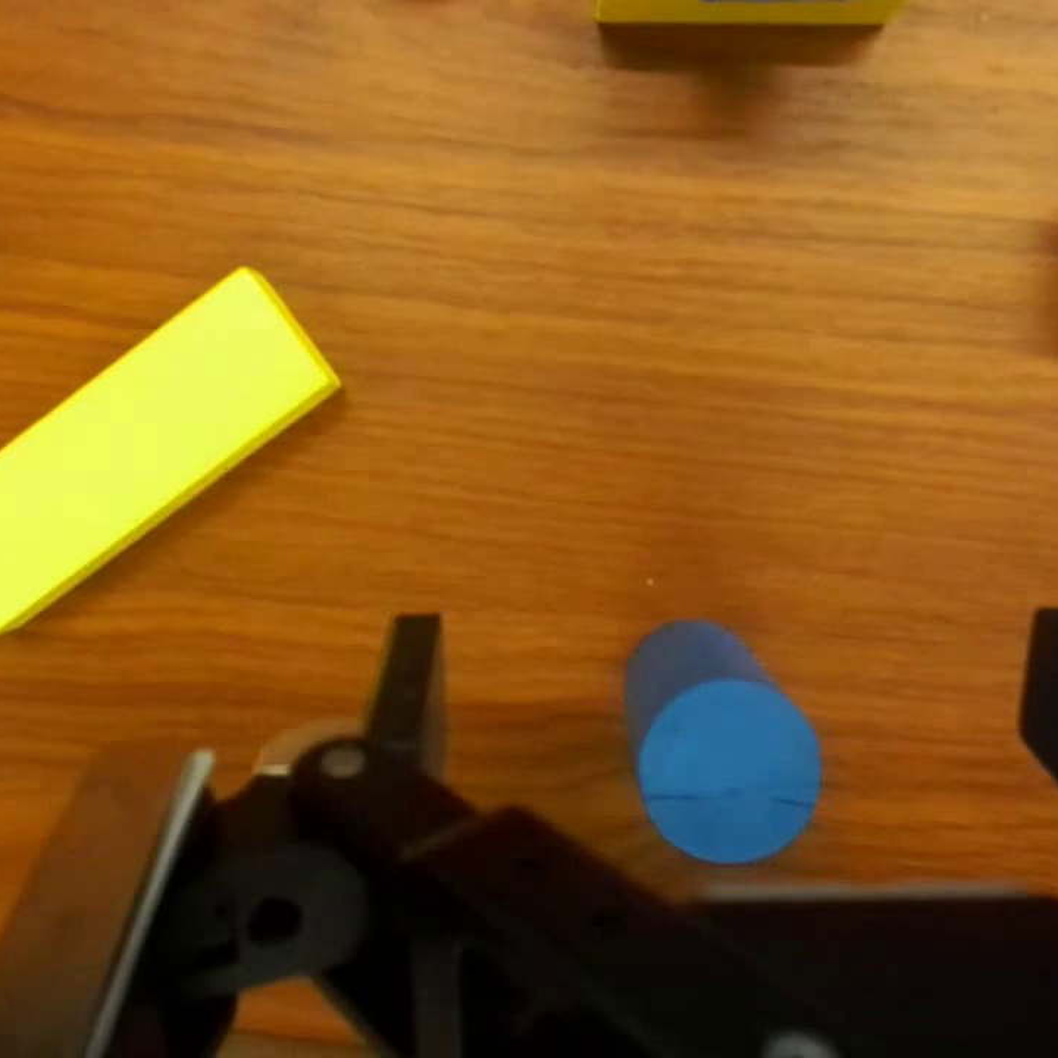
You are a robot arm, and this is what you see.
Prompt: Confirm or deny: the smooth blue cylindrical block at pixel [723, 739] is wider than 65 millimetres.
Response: no

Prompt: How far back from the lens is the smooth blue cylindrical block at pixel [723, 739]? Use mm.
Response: 193 millimetres

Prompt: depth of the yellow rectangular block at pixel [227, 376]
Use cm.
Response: 22.6 centimetres

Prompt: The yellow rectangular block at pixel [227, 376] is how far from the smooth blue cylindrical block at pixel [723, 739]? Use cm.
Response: 12.6 centimetres

